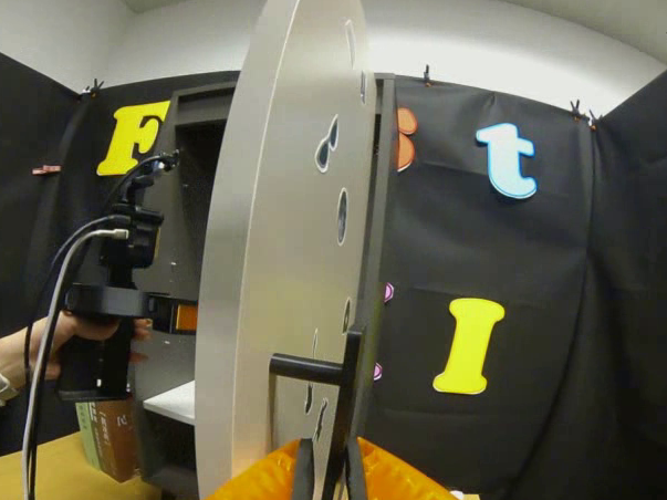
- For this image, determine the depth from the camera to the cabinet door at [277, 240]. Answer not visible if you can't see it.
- 5 inches
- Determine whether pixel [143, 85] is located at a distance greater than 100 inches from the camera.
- no
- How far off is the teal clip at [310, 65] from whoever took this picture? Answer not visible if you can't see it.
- not visible
